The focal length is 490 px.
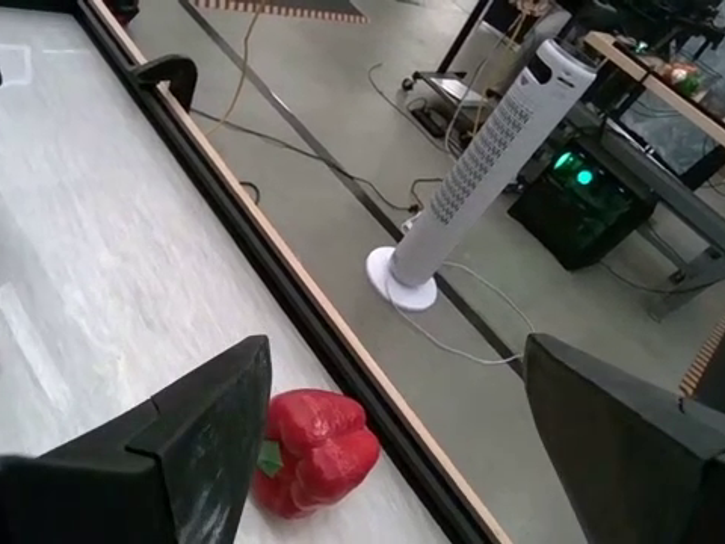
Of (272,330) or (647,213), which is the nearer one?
(272,330)

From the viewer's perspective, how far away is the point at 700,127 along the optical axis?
2295 millimetres

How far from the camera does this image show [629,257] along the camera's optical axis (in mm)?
3181

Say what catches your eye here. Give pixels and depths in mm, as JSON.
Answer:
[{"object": "red pepper", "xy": [313, 451], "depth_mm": 277}]

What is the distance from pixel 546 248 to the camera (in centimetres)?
277.4

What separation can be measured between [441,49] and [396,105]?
64.20 inches

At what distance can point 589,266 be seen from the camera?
284.0cm

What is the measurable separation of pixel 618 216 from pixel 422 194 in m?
0.980

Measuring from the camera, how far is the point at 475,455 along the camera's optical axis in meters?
1.591

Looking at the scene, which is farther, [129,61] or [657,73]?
[657,73]

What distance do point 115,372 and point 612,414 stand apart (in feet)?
1.033

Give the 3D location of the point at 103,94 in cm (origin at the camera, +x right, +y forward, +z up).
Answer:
(-26.8, 50.2, 18.3)

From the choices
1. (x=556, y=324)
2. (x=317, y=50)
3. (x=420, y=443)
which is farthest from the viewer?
(x=317, y=50)

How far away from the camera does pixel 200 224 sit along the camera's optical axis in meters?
0.437

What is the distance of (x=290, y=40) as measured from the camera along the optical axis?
126.26 inches

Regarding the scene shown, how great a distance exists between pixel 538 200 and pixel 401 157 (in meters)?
0.800

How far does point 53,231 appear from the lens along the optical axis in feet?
1.202

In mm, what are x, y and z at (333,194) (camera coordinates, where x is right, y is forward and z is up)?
(-135, 2227, 350)
